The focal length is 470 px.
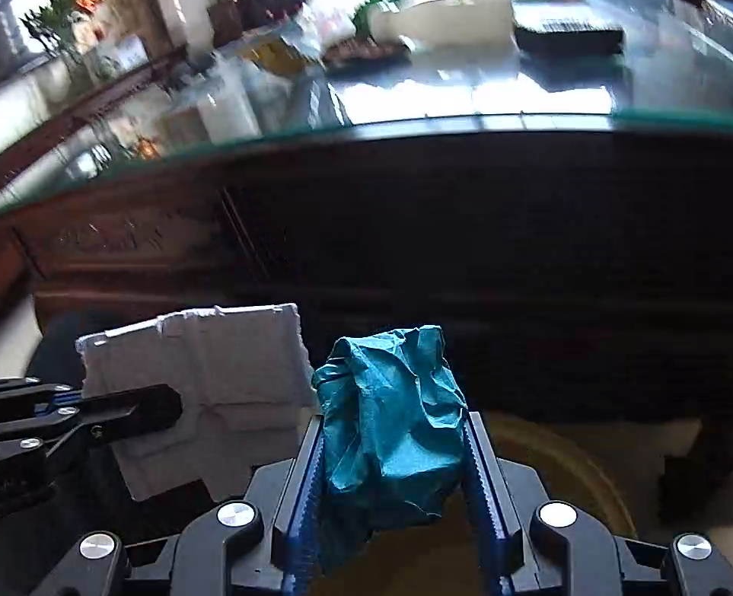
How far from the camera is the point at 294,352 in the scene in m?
0.182

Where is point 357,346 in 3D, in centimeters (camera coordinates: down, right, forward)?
(1.2, -0.2, 11.9)

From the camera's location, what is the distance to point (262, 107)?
0.360m

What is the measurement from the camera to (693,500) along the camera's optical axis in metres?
0.389

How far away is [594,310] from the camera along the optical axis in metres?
0.296

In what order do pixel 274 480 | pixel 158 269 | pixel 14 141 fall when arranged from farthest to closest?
pixel 14 141 → pixel 158 269 → pixel 274 480

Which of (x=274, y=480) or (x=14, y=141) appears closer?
(x=274, y=480)

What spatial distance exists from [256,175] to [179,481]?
8.30 inches

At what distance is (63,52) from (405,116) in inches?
99.62

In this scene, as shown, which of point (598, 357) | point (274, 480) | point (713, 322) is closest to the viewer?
point (274, 480)

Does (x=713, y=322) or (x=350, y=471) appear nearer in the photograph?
(x=350, y=471)

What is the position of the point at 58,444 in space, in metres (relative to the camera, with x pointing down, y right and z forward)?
(0.047, -0.102, 0.124)

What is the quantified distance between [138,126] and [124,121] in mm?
103

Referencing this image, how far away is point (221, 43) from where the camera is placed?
2097 mm

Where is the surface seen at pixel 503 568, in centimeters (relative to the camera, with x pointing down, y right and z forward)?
(4.5, 2.2, 6.6)

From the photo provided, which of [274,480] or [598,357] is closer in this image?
[274,480]

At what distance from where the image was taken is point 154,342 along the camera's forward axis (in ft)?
0.564

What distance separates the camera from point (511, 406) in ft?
1.197

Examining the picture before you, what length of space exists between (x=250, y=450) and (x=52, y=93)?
8.480ft

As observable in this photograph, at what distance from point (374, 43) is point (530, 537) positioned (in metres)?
0.421

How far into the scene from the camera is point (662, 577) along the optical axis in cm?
5.9

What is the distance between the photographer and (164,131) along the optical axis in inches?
16.07

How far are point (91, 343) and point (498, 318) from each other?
262mm
